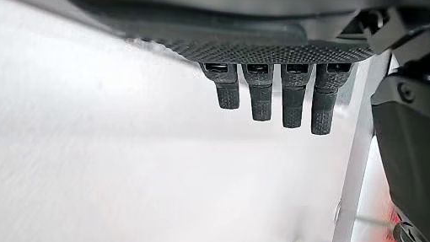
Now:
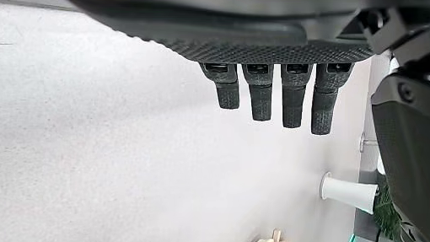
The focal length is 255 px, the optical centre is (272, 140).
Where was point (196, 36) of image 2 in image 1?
on the gripper
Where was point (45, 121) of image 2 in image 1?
out of view
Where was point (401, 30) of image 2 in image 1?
on the gripper
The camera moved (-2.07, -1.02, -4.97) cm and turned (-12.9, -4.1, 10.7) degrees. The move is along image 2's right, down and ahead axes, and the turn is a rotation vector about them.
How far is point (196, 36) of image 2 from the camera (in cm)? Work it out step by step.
Same point in image 1: it moves with the camera, so can't triangulate
Estimated depth ≈ 6.3 cm
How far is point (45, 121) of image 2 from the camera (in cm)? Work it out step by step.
Same point in image 1: out of view, so can't triangulate
Estimated depth ≈ 57.5 cm
